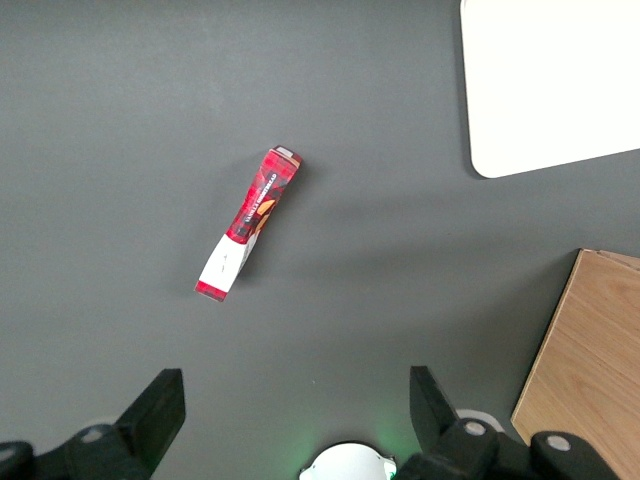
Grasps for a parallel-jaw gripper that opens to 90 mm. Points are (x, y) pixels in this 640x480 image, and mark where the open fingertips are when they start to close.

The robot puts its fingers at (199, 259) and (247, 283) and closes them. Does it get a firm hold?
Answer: No

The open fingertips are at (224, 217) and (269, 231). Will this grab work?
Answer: Yes

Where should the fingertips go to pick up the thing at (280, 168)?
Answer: [[228, 214], [266, 234]]

